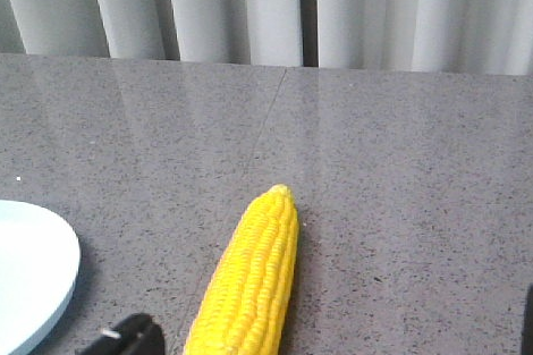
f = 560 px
1. Suppose the image is mirrored across its horizontal midline. Is the plate seen at 28,252 then left or right of centre?
A) right B) left
B
2. If a spotlight crossed the photo starting at the left edge, would it light the plate seen at 28,252 before or after lighting the centre?
A) after B) before
B
